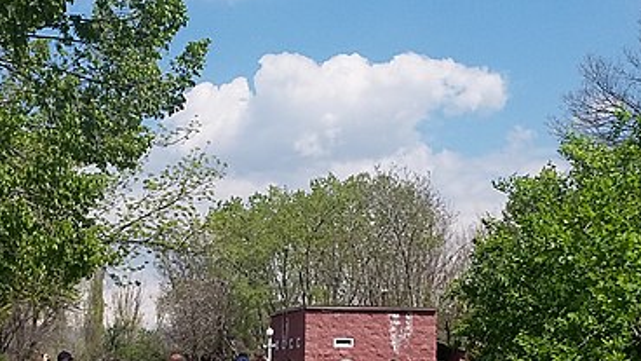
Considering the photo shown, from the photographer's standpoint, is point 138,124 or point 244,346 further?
point 244,346

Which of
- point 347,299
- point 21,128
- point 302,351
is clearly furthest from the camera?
point 347,299

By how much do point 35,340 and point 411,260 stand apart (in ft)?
77.3

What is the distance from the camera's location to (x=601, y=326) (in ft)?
26.8

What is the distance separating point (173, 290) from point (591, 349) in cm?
6846

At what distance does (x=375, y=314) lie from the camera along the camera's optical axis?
137 feet

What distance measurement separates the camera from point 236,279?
7401 centimetres

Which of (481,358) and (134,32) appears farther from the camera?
(134,32)

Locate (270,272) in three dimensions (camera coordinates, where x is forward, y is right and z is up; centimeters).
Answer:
(7460, -280, -520)

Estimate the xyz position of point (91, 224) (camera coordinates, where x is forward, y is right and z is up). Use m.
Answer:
(25.83, -4.47, -0.85)

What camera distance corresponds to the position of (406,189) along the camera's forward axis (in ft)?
232

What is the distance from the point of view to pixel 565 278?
877 cm

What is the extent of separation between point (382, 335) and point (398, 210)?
28.9m

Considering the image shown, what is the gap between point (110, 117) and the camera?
23.9 meters

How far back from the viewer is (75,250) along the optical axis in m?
23.7

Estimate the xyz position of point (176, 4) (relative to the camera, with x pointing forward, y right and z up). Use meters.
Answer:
(24.81, -2.69, 3.29)

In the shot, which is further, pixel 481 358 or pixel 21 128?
pixel 21 128

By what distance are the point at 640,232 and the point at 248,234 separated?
66201 millimetres

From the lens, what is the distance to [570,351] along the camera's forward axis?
27.1 feet

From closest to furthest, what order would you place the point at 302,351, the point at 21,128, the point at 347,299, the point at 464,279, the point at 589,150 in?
the point at 589,150
the point at 464,279
the point at 21,128
the point at 302,351
the point at 347,299

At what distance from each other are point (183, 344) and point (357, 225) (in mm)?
12194

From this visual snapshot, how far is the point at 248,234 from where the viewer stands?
245 feet

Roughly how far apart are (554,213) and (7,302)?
22.4 metres
